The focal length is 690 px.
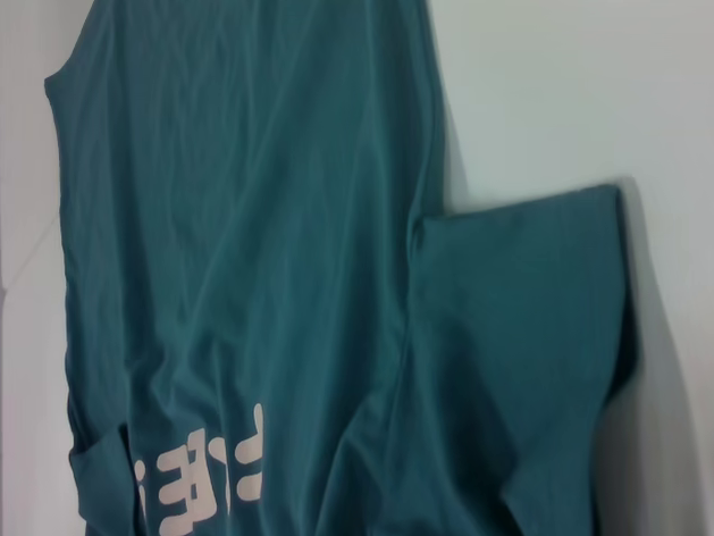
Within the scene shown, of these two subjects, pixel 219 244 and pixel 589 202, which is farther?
pixel 219 244

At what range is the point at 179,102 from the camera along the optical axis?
49.6 cm

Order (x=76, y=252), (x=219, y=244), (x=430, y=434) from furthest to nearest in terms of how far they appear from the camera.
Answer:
1. (x=76, y=252)
2. (x=219, y=244)
3. (x=430, y=434)

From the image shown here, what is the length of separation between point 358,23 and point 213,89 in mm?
158

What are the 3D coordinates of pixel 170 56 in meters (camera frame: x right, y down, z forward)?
(-0.138, -0.157, 0.516)

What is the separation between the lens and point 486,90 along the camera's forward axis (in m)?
0.26

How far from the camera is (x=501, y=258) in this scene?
248 mm

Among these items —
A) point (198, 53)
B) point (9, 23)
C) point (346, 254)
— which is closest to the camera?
point (346, 254)

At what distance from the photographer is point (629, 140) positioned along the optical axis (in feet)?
0.71

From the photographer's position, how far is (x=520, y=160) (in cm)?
24.9

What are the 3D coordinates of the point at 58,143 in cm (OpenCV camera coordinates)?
(-31.4, -13.1, 73.6)

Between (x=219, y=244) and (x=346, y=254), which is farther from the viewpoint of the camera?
(x=219, y=244)

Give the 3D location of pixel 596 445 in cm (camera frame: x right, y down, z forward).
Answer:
(7.7, 5.7, 22.0)

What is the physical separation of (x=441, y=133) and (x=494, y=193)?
0.128 feet

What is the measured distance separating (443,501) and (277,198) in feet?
0.59

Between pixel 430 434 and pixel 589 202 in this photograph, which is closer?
pixel 589 202

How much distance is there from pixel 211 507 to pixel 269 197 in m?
0.18

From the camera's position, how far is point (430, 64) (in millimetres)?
285

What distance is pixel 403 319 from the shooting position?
283 mm

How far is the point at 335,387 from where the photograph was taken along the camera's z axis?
0.31 m

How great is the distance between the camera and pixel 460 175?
0.889 ft

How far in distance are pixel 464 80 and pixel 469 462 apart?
147 millimetres

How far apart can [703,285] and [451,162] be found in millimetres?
111
